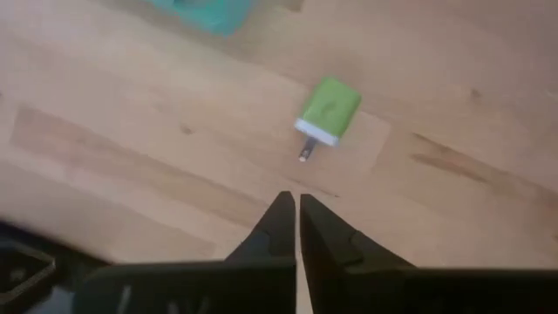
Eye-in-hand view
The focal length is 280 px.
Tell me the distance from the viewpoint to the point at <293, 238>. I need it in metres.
0.07 m.
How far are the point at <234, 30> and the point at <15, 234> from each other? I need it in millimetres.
235 mm.
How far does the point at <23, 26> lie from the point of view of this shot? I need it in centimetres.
21 cm.
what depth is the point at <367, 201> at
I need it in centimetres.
22 cm.
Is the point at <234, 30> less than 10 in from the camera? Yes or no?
Yes.
